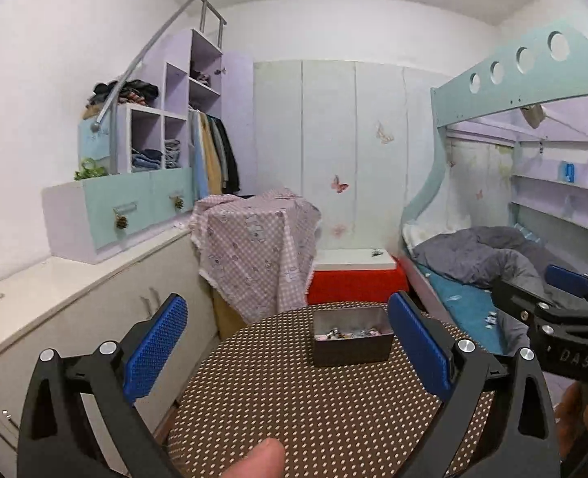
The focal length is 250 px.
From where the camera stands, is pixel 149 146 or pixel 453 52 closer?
pixel 149 146

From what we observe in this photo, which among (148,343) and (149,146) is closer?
(148,343)

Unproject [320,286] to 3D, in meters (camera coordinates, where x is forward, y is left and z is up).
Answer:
(1.642, -0.174, -0.311)

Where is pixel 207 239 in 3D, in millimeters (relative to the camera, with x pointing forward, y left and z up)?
(1205, 430, -4)

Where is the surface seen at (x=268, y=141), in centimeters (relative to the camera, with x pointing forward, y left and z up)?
(174.0, 18.1, 70.8)

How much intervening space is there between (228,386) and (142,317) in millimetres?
598

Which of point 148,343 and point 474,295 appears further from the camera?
point 474,295

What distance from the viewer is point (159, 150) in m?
1.013

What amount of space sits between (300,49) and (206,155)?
1.115 m

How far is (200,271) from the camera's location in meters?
1.205

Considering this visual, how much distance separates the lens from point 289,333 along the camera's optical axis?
1.679 feet

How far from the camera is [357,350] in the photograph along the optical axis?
39.3 centimetres

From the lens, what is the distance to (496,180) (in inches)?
62.51

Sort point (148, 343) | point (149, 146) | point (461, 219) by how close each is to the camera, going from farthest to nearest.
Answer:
point (461, 219) → point (149, 146) → point (148, 343)

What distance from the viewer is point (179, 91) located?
3.737 ft

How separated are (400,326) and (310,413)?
0.308 meters

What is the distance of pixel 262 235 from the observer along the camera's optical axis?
1.178m

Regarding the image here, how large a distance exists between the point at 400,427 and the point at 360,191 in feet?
5.507

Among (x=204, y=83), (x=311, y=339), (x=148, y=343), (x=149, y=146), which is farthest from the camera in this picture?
(x=204, y=83)

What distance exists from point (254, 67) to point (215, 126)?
0.634m

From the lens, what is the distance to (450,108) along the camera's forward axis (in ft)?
4.162

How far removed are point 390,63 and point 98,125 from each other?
190.6 cm

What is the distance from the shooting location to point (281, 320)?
0.557 m
